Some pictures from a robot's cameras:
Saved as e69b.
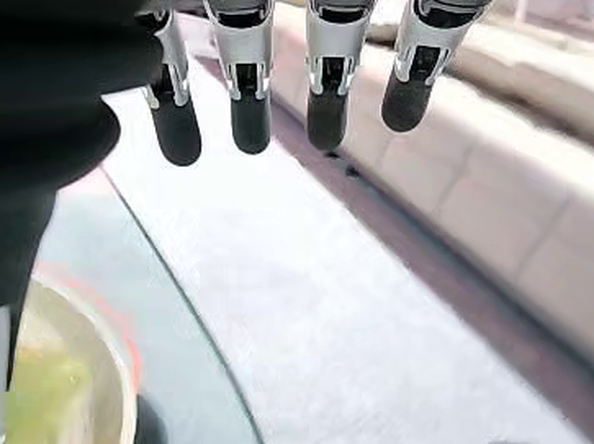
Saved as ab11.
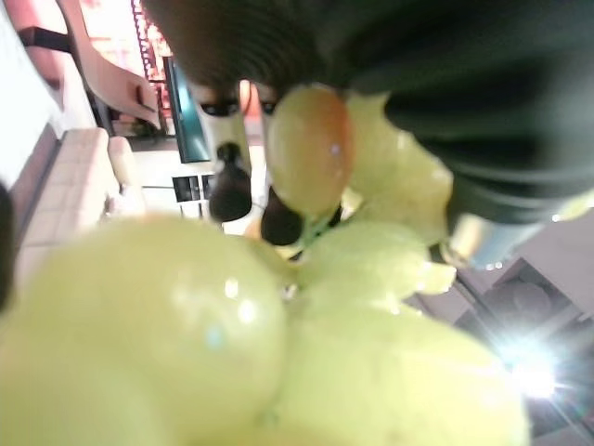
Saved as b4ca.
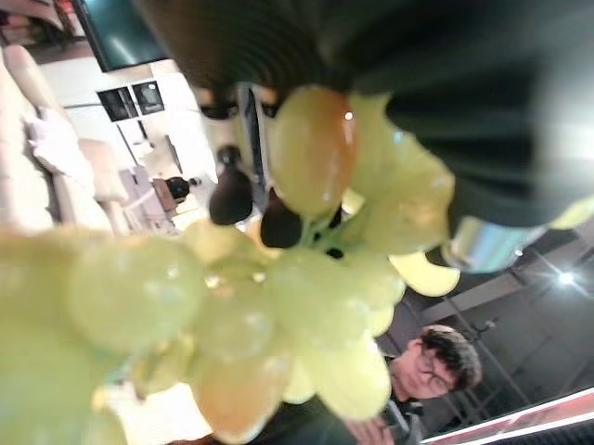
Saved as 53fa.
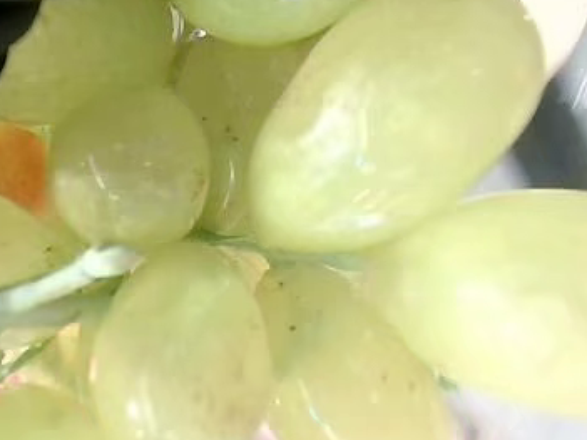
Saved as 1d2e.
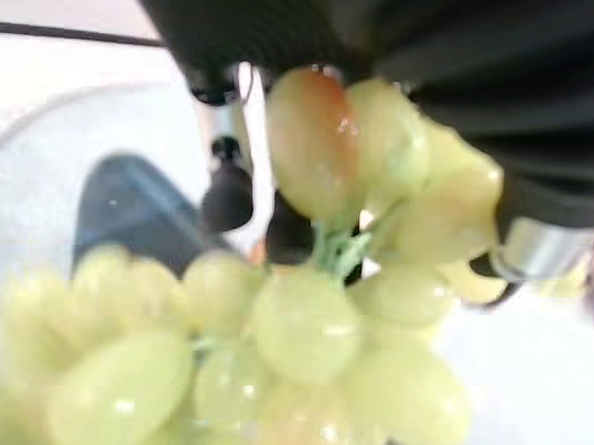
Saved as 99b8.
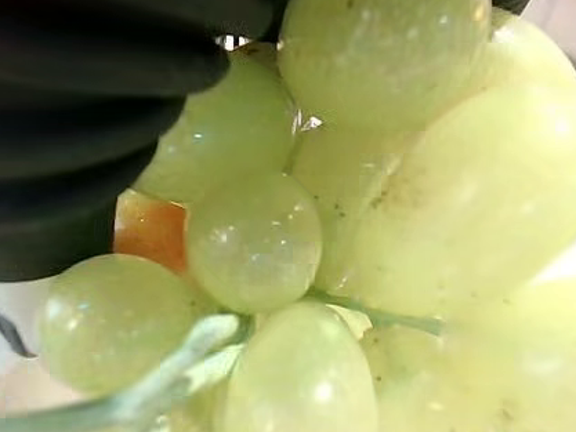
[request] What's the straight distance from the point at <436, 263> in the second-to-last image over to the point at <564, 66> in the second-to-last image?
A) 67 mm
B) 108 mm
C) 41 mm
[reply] A)
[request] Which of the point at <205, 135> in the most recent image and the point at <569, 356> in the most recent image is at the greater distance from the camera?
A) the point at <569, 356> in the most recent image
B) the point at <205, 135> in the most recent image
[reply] B)
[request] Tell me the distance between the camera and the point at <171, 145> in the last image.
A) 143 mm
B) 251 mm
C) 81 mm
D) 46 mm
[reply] C)
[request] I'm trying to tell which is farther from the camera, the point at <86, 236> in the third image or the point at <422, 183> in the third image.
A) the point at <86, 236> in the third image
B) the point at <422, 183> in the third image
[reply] B)
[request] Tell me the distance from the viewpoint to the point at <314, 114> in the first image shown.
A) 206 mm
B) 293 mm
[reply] A)
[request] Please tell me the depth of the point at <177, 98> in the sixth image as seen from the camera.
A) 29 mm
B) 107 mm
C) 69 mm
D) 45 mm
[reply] C)
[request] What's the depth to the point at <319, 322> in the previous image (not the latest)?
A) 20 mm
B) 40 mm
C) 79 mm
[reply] C)
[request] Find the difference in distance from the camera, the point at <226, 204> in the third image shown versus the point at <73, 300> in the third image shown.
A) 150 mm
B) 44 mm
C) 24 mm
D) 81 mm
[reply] B)
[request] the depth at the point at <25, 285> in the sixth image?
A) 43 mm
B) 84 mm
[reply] B)
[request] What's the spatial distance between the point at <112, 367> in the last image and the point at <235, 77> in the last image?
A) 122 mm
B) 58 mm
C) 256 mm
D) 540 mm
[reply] B)
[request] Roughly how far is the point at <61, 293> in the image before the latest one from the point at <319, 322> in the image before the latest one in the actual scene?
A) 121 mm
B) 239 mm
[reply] A)
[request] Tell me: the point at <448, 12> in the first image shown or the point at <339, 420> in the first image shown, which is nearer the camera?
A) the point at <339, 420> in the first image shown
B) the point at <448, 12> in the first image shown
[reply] B)
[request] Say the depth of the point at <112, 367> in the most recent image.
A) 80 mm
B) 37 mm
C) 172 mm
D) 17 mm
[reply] A)
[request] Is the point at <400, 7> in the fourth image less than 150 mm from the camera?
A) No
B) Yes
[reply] B)
